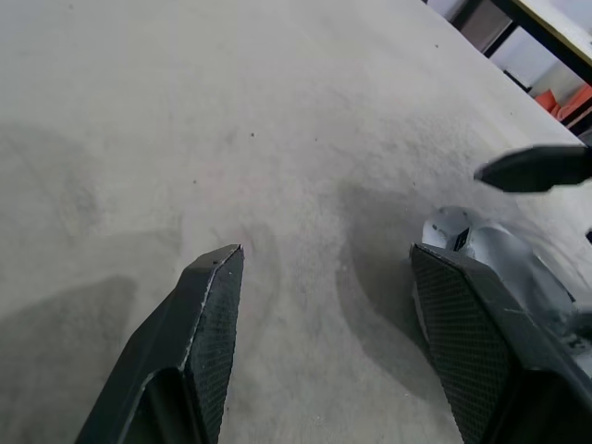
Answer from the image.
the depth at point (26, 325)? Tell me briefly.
Its depth is about 9.8 cm.
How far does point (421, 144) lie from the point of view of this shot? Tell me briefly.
Somewhere near 27.4 cm.
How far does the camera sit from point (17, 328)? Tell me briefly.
Maybe 9.7 cm.
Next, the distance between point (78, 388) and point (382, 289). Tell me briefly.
approx 12.1 cm
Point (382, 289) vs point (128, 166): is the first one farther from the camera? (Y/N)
Y.
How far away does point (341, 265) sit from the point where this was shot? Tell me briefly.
The depth is 16.3 cm.
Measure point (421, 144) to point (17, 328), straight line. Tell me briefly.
Roughly 26.0 cm in a straight line.
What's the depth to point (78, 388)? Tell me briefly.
9.5 cm, roughly.
